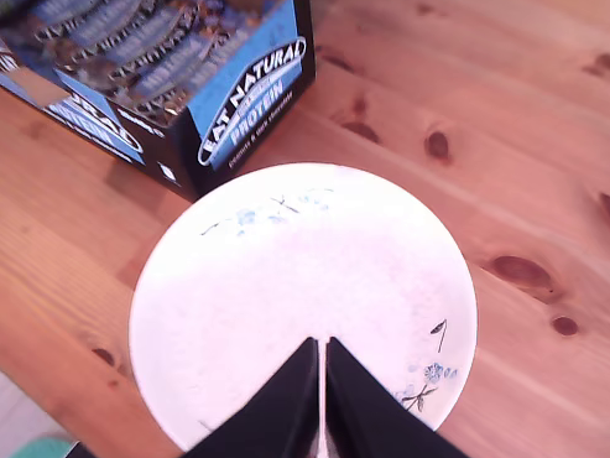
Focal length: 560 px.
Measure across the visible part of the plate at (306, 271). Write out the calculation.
True size ≈ 19.4 cm
Edge pixels: (130, 315), (473, 287)
Size in pixels = √((473 - 130)² + (315 - 287)²) = 344 px
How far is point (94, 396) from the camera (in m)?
0.337
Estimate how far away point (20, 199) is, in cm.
41.0
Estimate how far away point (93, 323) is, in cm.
35.9
